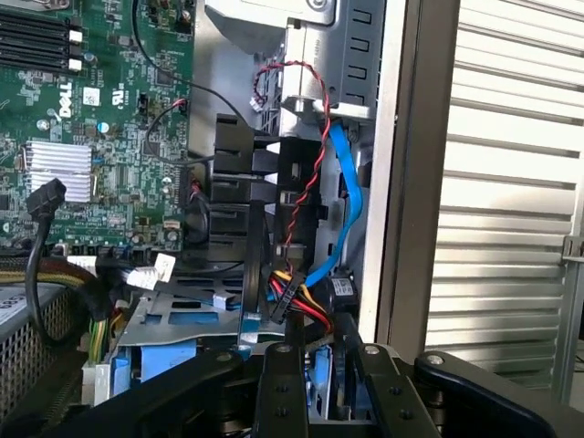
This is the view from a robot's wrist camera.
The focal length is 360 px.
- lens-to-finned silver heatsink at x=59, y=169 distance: 10.9 in
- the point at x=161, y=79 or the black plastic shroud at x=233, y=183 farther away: the point at x=161, y=79
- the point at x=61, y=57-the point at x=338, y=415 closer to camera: the point at x=338, y=415
